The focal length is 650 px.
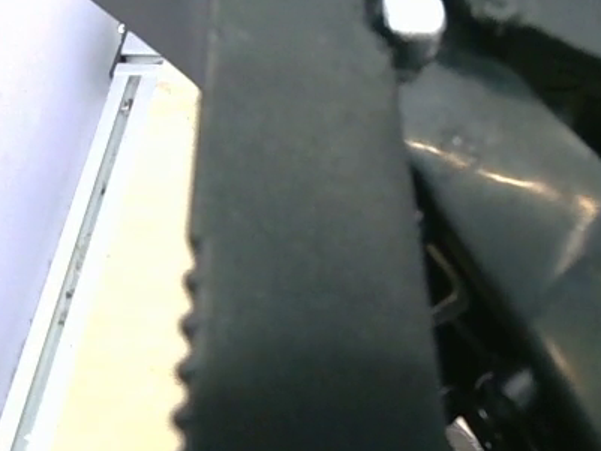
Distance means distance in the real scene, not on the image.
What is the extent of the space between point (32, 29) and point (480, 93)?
0.39 meters

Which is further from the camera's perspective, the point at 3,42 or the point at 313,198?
the point at 3,42

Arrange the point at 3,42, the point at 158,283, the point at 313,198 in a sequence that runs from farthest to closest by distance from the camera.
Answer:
the point at 3,42
the point at 158,283
the point at 313,198

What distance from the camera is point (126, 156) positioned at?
0.41 m

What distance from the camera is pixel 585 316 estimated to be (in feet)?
0.19

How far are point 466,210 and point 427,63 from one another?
15 mm

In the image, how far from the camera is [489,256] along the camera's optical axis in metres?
0.06

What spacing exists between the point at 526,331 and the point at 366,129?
0.078 ft

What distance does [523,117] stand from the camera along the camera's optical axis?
0.06 meters

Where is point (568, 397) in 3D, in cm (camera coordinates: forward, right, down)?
(5.6, 2.5, 1.6)

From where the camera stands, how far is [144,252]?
1.208 ft

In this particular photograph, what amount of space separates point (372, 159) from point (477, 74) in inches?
0.67

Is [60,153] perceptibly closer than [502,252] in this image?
No

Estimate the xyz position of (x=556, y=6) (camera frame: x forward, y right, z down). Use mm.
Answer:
(61, 25, -21)

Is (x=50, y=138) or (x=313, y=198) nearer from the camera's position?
(x=313, y=198)

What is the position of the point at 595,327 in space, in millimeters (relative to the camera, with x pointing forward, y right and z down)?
(57, 28, 10)

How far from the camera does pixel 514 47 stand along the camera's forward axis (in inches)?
2.45

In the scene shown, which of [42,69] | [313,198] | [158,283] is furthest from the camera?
[42,69]

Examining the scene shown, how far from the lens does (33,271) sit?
0.39 m

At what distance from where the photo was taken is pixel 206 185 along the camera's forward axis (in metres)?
0.05

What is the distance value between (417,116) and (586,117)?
0.066 ft

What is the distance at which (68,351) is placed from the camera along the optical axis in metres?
0.35

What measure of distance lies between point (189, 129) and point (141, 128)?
0.03 metres
